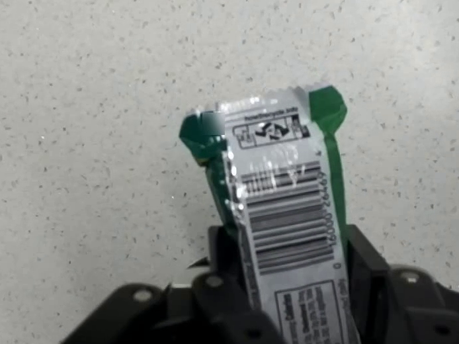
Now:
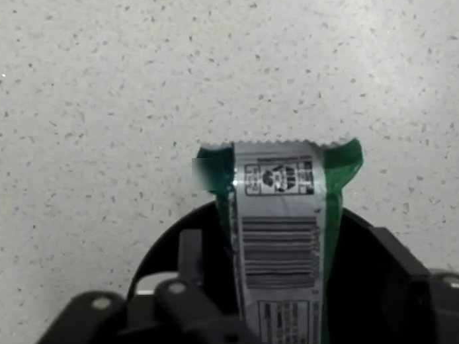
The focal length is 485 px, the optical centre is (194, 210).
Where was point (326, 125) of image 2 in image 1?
hidden
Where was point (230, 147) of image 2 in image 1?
moved
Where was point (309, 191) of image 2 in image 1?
moved
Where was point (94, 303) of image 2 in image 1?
on the gripper
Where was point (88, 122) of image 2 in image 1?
[112, 175]
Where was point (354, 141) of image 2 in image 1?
moved
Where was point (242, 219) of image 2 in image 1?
moved
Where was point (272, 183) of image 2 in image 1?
moved
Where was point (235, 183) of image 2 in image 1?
moved
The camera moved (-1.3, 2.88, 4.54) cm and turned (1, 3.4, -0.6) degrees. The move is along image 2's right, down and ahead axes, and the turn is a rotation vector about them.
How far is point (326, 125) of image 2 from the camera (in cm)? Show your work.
In image 1: hidden, so can't triangulate
Depth by eye: about 24.0 cm
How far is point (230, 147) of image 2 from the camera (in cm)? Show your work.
In image 1: it moved, so can't triangulate
Depth by eye: about 16.1 cm
